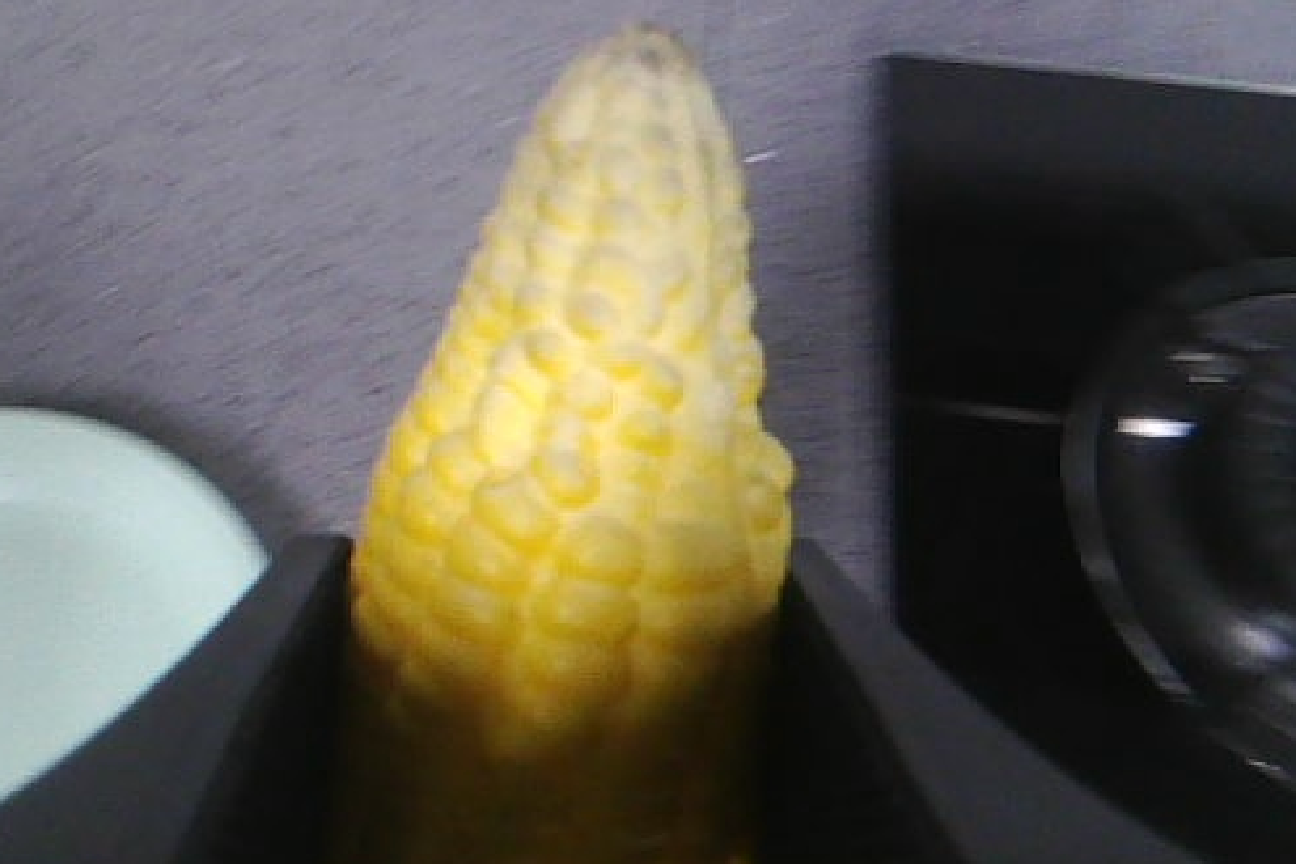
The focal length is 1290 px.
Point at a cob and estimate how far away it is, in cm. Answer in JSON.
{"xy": [566, 579], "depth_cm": 9.4}
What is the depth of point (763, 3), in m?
0.505
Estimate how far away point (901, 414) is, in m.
0.423
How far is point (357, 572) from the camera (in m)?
0.109
